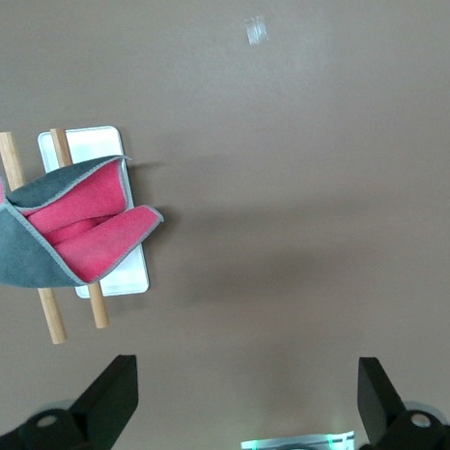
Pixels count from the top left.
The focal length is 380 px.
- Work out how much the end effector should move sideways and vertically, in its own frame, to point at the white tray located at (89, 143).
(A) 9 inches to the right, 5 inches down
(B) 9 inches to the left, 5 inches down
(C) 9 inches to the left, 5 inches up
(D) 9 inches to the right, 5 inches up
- C
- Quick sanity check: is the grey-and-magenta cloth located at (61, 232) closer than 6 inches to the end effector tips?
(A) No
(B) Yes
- A
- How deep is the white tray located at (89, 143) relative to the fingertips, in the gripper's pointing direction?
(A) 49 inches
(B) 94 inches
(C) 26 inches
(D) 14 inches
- D
